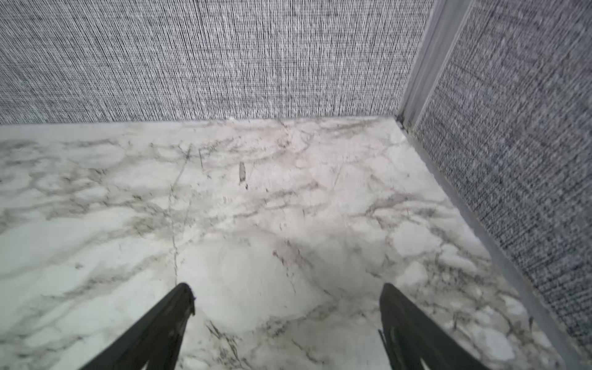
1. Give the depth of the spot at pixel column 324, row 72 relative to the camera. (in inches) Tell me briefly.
Maybe 16.3 in.
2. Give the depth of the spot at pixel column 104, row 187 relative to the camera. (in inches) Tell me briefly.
Maybe 11.8 in.
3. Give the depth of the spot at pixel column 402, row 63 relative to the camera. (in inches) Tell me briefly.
Maybe 15.9 in.
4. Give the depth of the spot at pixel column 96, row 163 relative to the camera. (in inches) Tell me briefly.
Maybe 13.3 in.
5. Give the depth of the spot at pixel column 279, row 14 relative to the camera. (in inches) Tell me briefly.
Maybe 14.0 in.
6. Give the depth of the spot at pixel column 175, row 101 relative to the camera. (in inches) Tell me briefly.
Maybe 17.3 in.
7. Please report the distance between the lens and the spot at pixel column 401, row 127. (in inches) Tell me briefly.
Roughly 16.9 in from the viewpoint.
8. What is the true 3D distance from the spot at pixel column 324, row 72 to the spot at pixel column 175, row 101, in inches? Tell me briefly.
Just about 12.4 in.
